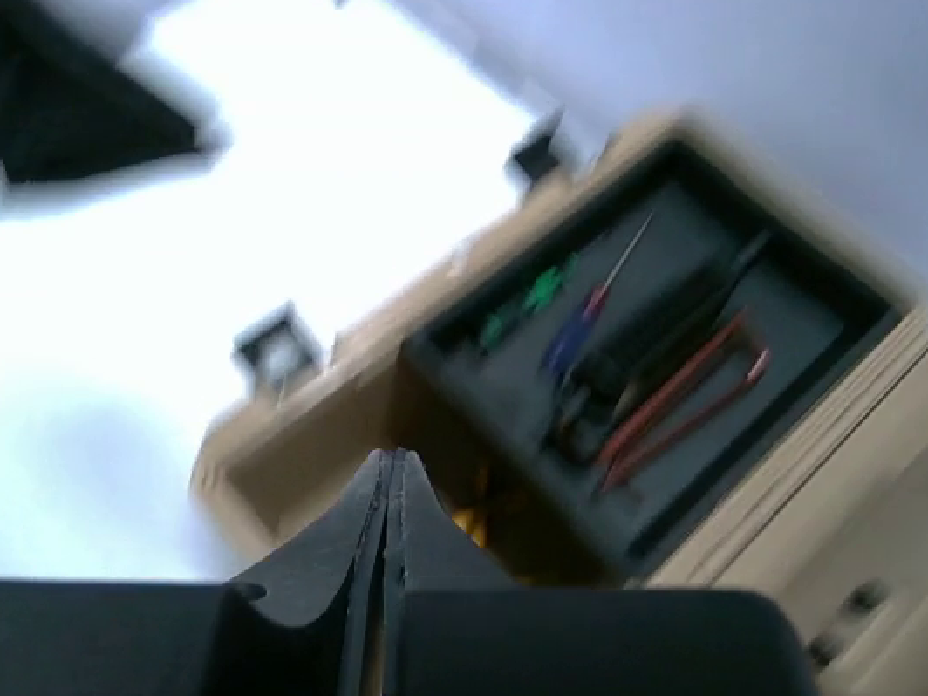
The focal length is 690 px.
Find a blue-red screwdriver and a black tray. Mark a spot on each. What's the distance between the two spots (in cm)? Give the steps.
Blue-red screwdriver: at (566, 346), depth ≈ 47.1 cm
Black tray: at (813, 311), depth ≈ 49.4 cm
Difference across the image ≈ 18.8 cm
Depth difference = 49.4 - 47.1 = 2.3 cm
Distance = √(difference across the image² + depth difference²) = √(18.8² + 2.3²) = 18.9 cm
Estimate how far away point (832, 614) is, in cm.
27.3
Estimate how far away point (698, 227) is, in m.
0.519
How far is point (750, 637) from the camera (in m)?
0.032
